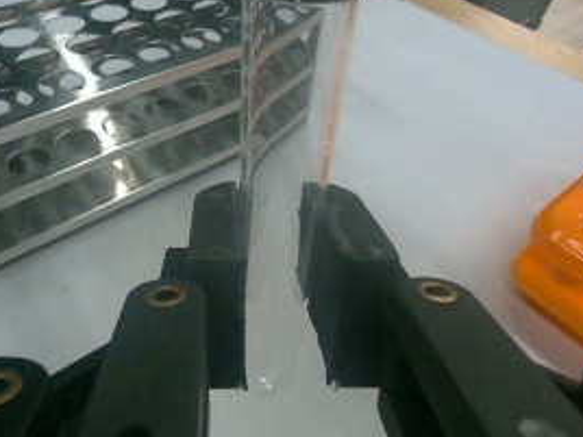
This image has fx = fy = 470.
Comparing point [101, 331] with point [98, 214], the object at greater depth is point [98, 214].
In this image, point [303, 416] is behind point [275, 79] by roughly 116mm.
Checking point [416, 118] against point [557, 59], the one with less depth is point [416, 118].
The image puts point [5, 98] at a depth of 176mm.
Going straight from point [98, 214] to point [416, 118] covers 217mm.
